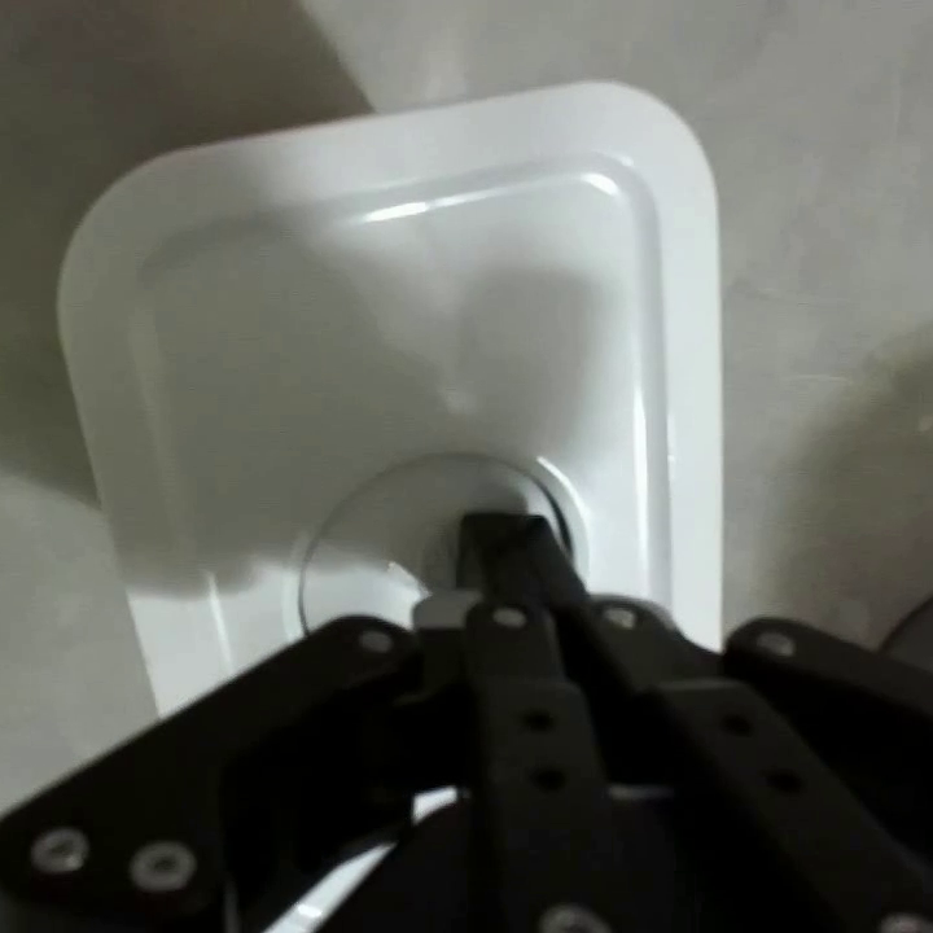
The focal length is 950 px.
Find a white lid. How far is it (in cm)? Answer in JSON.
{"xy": [379, 293], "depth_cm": 15.2}
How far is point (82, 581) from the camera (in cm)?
32.8
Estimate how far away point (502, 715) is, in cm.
9.8
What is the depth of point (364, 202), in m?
0.145
